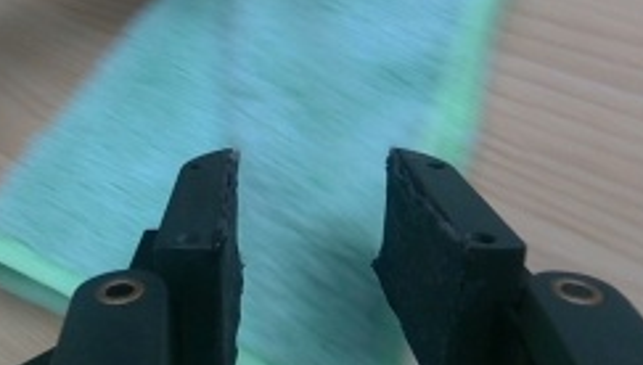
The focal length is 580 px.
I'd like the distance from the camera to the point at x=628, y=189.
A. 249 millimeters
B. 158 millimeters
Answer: B
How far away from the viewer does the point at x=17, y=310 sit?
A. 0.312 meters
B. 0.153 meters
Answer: B
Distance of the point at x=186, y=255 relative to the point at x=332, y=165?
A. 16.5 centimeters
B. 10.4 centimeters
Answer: B
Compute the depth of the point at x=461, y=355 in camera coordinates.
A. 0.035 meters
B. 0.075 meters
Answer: B
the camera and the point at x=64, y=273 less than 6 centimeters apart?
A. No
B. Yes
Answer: A
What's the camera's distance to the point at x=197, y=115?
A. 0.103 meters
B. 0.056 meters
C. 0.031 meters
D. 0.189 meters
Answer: D
